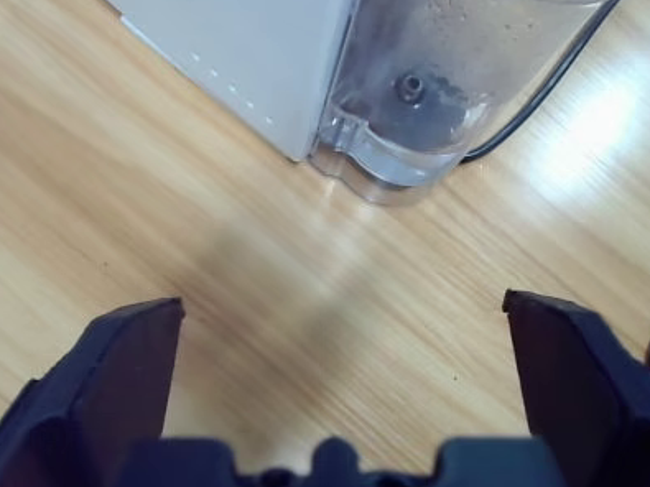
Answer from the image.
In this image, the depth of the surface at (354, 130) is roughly 24 centimeters.
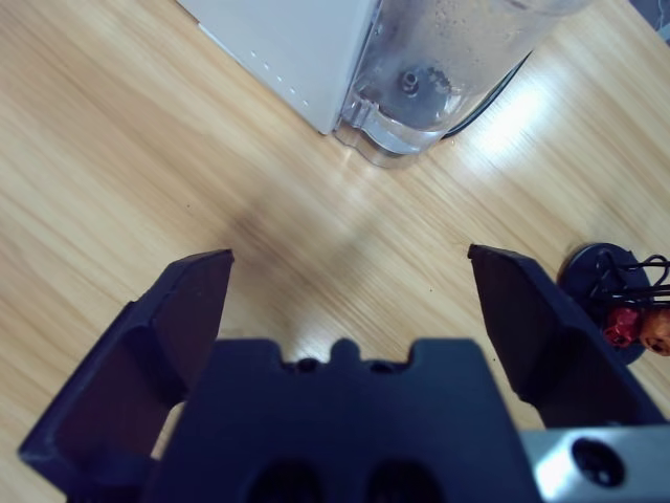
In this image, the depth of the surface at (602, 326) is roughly 25 centimeters.
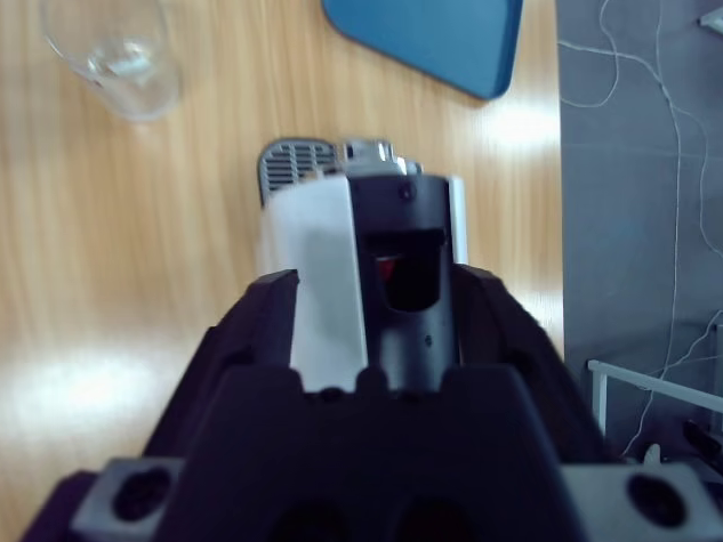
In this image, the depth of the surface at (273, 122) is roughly 33 centimeters.
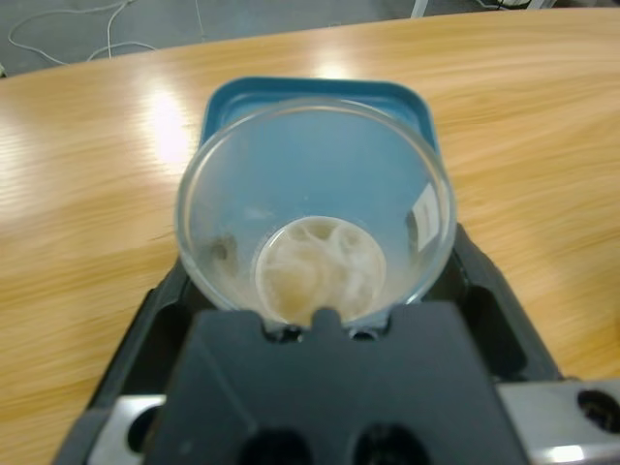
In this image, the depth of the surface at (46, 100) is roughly 23 centimeters.
